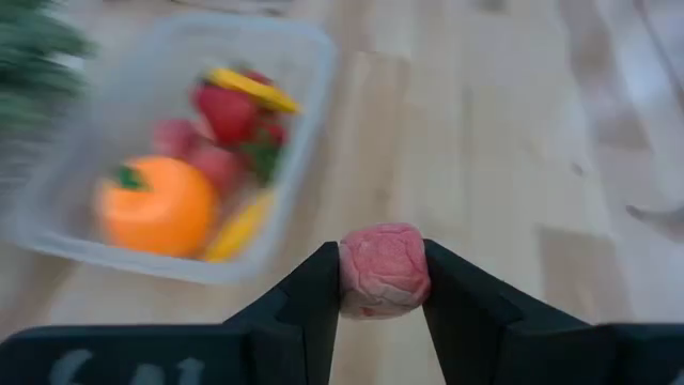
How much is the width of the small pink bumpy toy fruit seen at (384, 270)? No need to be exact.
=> Looks like 2 cm.
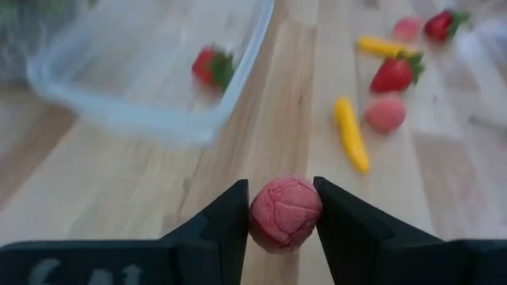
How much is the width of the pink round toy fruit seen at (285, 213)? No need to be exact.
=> Looks like 3 cm.
